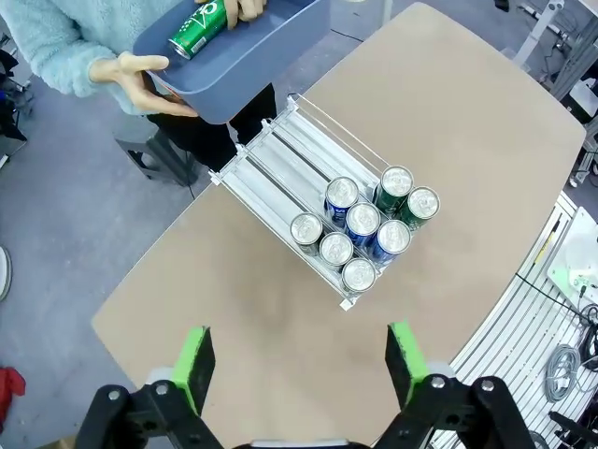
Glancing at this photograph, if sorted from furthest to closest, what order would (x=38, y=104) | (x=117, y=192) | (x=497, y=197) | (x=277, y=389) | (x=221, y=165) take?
(x=38, y=104) → (x=117, y=192) → (x=221, y=165) → (x=497, y=197) → (x=277, y=389)

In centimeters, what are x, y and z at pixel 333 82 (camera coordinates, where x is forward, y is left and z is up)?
(71.0, -7.4, 32.4)

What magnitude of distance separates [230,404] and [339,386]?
0.704 feet

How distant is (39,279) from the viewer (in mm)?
1603

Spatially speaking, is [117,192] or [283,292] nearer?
[283,292]

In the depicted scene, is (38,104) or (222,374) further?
(38,104)

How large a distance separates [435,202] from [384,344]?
0.911 feet

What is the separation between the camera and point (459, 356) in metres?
0.684

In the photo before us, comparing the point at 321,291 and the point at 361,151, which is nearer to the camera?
the point at 321,291

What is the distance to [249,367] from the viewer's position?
1.962 feet

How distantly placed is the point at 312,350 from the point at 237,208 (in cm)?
31.3

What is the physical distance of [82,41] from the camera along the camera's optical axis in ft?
1.464

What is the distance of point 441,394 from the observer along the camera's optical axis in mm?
92

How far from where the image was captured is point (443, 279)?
60.2 centimetres

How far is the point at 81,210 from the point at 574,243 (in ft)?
7.394

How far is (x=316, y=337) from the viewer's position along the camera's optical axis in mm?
601

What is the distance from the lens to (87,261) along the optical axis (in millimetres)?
1611

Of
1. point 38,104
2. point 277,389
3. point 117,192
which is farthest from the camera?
point 38,104

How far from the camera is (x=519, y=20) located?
179.5cm

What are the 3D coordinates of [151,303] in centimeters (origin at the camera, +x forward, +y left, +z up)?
(64.0, 30.7, -15.9)

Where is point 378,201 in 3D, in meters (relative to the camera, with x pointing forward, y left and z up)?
(0.561, -0.134, 0.043)

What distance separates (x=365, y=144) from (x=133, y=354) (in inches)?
25.93

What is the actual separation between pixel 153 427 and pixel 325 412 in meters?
0.568
